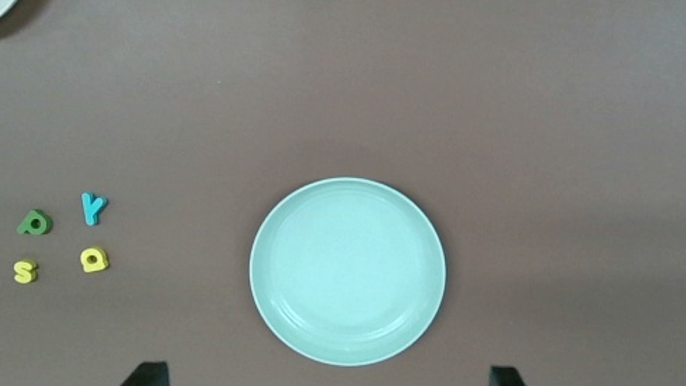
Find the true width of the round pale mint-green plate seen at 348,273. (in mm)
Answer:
Roughly 197 mm.
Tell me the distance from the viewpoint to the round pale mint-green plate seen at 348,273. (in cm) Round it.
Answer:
It's roughly 57 cm from the lens.
